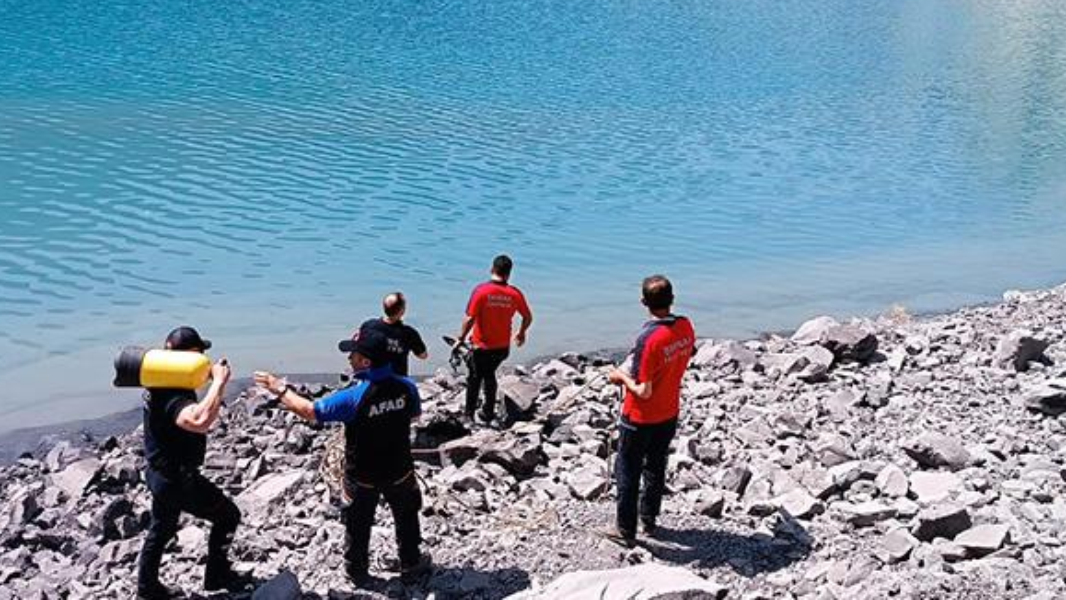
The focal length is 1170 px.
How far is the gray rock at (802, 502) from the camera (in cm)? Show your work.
Opposite edges: (775, 498), (823, 510)
True size: about 35.4 cm
Apparent size = sqrt((823 - 775)^2 + (510 - 498)^2) = 49 px
Depth = focal length * true size / apparent size = 1170 * 35.4 / 49 = 845.3 cm
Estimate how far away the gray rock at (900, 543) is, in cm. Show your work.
Opposite edges: (879, 544), (918, 544)
True size: about 24.9 cm
Apparent size = 918 - 879 = 39 px
Depth = focal length * true size / apparent size = 1170 * 24.9 / 39 = 747.0 cm
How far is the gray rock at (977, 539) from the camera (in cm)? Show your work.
Opposite edges: (952, 543), (1009, 530)
True size: about 35.9 cm
Apparent size = sqrt((1009 - 952)^2 + (543 - 530)^2) = 58 px
Depth = focal length * true size / apparent size = 1170 * 35.9 / 58 = 724.2 cm
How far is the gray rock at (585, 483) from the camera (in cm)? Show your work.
Opposite edges: (564, 483), (606, 483)
True size: about 32.4 cm
Apparent size = 606 - 564 = 42 px
Depth = focal length * true size / apparent size = 1170 * 32.4 / 42 = 902.6 cm
